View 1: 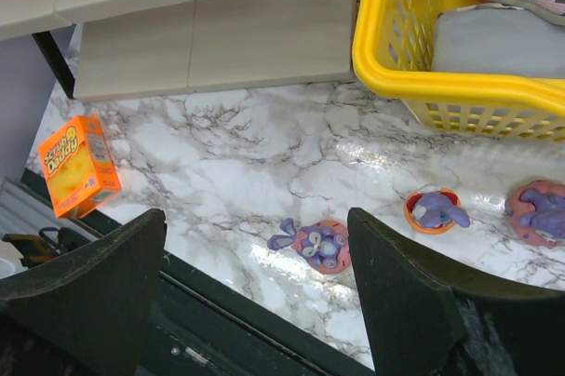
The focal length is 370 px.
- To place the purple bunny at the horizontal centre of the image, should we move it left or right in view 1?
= left
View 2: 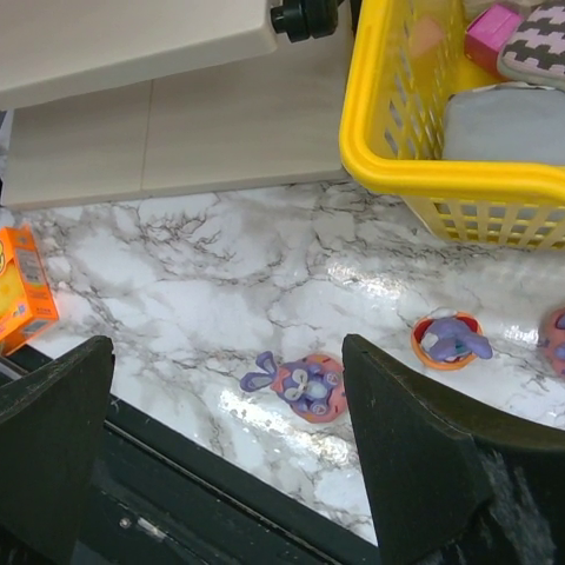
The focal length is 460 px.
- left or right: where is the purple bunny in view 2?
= right
